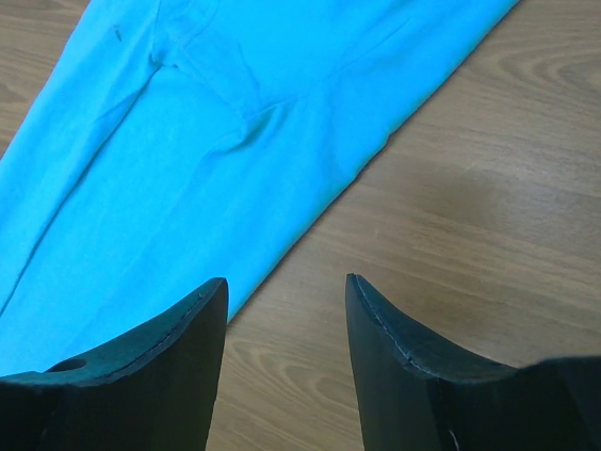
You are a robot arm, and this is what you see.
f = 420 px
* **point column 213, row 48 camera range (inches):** 11
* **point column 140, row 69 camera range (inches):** 12
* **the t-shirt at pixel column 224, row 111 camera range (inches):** 11
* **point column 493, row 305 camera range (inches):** 9
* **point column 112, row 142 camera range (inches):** 13
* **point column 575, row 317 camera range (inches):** 9
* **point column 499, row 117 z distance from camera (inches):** 9
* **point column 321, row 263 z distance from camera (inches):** 11
